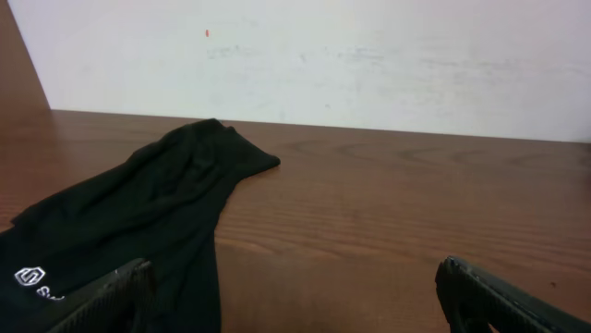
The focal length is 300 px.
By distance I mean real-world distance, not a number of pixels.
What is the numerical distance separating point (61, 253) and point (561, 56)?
2.585 ft

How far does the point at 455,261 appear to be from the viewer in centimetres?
8.8

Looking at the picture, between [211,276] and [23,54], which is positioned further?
[23,54]

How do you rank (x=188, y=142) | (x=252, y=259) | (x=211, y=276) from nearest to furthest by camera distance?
(x=211, y=276) < (x=252, y=259) < (x=188, y=142)

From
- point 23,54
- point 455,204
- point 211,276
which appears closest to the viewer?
point 211,276

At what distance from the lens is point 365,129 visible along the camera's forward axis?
61.5cm

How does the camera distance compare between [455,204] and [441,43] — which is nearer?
[455,204]

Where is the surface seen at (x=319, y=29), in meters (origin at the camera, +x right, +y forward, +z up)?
(0.037, 0.531, 0.244)

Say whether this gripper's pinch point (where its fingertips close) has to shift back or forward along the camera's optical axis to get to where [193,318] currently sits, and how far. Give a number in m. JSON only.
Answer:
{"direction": "forward", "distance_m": 0.152}

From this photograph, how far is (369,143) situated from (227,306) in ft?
1.288

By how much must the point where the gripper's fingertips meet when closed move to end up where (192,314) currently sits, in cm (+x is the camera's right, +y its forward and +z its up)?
(-8.8, 15.5, -9.0)

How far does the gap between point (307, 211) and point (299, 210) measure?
11 mm

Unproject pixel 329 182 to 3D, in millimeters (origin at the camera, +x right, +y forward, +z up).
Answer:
(46, 443, -23)

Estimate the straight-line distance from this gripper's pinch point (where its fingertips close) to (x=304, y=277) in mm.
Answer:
214

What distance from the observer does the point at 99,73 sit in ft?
1.922

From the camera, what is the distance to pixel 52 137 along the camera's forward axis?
1.697 ft

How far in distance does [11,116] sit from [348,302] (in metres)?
0.682

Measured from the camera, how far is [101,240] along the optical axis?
0.933 ft

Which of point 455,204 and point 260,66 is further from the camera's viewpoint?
point 260,66

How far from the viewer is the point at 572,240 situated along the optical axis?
36.1 centimetres

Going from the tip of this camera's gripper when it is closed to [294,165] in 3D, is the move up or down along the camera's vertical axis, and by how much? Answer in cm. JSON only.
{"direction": "up", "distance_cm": 3.6}

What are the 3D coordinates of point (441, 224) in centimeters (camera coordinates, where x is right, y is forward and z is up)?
(18.1, 37.5, -7.2)

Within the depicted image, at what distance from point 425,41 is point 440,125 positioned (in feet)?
0.565

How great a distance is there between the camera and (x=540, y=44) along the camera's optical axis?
0.527 m

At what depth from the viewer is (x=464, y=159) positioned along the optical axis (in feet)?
1.722

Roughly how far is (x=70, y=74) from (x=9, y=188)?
298 mm

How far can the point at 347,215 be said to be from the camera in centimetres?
38.2
